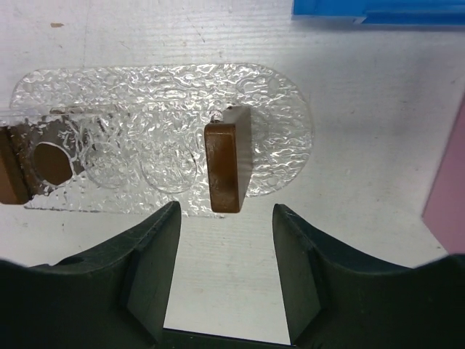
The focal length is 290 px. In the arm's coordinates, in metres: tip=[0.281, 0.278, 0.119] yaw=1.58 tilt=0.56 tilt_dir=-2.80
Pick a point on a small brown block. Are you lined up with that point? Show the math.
Small brown block: at (228, 137)
Where the gripper would land: (236, 187)
Error right in the image ≈ -0.005 m
Error up in the image ≈ 0.031 m
Image right, in the arm's axes = (cos(yaw), sin(yaw)) = (cos(1.58), sin(1.58)) = (-0.009, 1.000)
Image up, in the arm's axes = (-sin(yaw), cos(yaw)) = (-1.000, -0.009)
Move = error right × image right + error up × image up = -0.005 × (-0.009, 1.000) + 0.031 × (-1.000, -0.009) = (-0.031, -0.005) m
Goal = tip + move = (0.281, 0.278) + (-0.031, -0.005) = (0.250, 0.273) m
Length of the move = √((-0.031)² + (-0.005)²) = 0.031 m
Lined up (within 0.02 m)? 0.031 ≥ 0.02, so no
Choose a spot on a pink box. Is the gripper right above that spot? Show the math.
Pink box: at (445, 210)
Where the gripper would land: (236, 187)
Error right in the image ≈ 0.151 m
Error up in the image ≈ -0.029 m
Image right, in the arm's axes = (cos(yaw), sin(yaw)) = (cos(1.58), sin(1.58)) = (-0.009, 1.000)
Image up, in the arm's axes = (-sin(yaw), cos(yaw)) = (-1.000, -0.009)
Move = error right × image right + error up × image up = 0.151 × (-0.009, 1.000) + (-0.029) × (-1.000, -0.009) = (0.028, 0.151) m
Goal = tip + move = (0.281, 0.278) + (0.028, 0.151) = (0.309, 0.429) m
Length of the move = √(0.028² + 0.151²) = 0.154 m
Lined up (within 0.02 m)? 0.154 ≥ 0.02, so no
